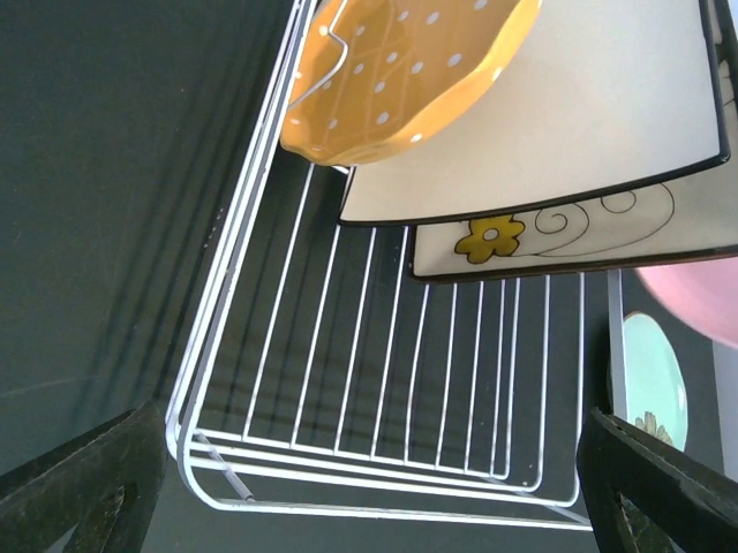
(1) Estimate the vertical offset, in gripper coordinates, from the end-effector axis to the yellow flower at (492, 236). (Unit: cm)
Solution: down by 4.0
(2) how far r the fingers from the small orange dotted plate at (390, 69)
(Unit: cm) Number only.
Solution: 23.6
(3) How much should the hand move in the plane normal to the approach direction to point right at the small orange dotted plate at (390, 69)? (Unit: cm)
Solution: right by 0.8 / up by 6.8
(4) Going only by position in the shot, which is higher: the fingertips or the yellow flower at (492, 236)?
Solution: the yellow flower at (492, 236)
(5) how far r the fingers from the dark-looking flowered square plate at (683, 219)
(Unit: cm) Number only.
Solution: 24.9
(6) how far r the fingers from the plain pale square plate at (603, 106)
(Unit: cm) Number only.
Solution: 23.4
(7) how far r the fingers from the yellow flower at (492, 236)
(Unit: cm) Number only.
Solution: 25.0
